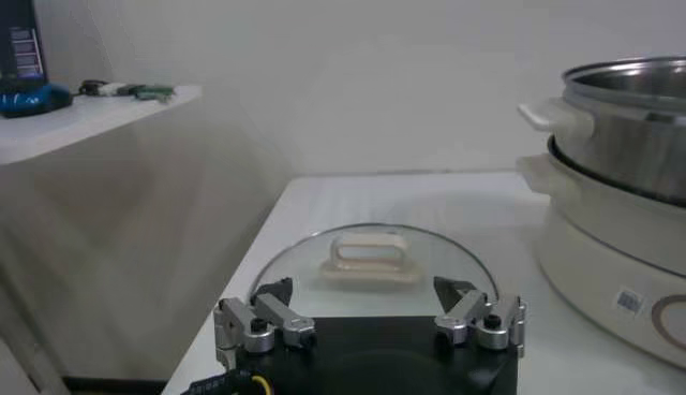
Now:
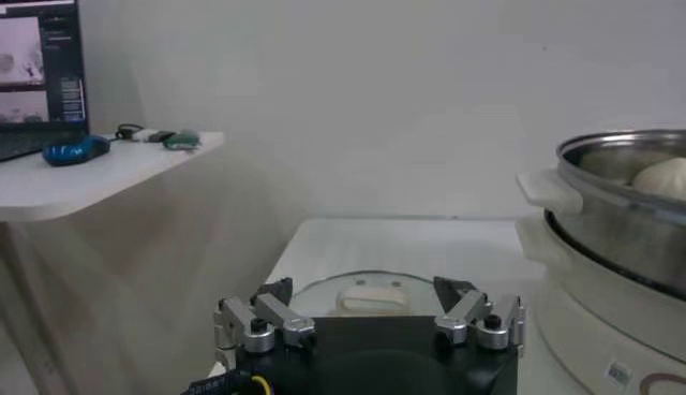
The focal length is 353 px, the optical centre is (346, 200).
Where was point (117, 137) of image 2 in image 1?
[81, 92]
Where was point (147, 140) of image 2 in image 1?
[115, 93]
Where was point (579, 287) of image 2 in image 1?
[587, 216]
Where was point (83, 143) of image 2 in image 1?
[39, 91]
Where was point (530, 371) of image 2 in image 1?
[534, 309]
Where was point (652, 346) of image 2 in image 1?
[666, 268]
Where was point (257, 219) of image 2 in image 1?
[242, 182]
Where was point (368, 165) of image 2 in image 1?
[356, 119]
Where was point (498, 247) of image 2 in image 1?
[494, 196]
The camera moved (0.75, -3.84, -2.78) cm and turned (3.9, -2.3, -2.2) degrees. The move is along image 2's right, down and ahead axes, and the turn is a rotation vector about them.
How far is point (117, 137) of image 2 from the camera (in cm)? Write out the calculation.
In image 1: (81, 92)
Lens distortion: small
Corrected for the turn = (81, 92) rotated by (-3.9, 2.3, 2.2) degrees = (111, 111)
Shift in y = 111 - 137 = -26 px
Pixels from centre = 111 - 200 = -89 px
Depth = (focal length × move down - pixels from centre × move ahead) / shift = (353 × (-3.84) - (-89) × (-2.78)) / (-26) = (-1355.52 - 247.42) / (-26) = -1602.94 / (-26) = 61.7 cm
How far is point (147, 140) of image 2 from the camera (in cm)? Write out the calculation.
In image 1: (115, 93)
Lens distortion: small
Corrected for the turn = (115, 93) rotated by (-3.9, 2.3, 2.2) degrees = (142, 113)
Shift in y = 113 - 140 = -27 px
Pixels from centre = 113 - 200 = -87 px
Depth = (focal length × move down - pixels from centre × move ahead) / shift = (353 × (-3.84) - (-87) × (-2.78)) / (-27) = (-1355.52 - 241.86) / (-27) = -1597.38 / (-27) = 59.2 cm
